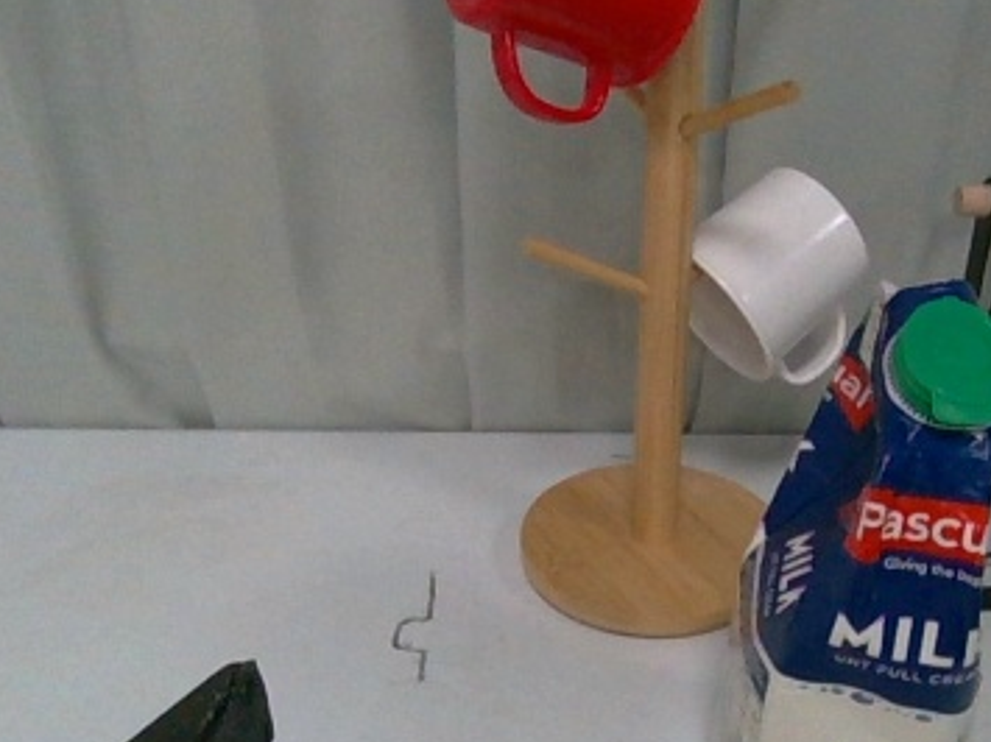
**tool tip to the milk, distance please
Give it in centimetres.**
19.7 centimetres

